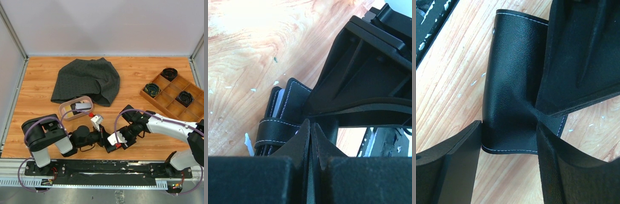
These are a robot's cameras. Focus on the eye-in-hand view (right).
1. Determine whether the gripper is lined up with the card holder at <510, 93> to a tolerance of 5 cm.
yes
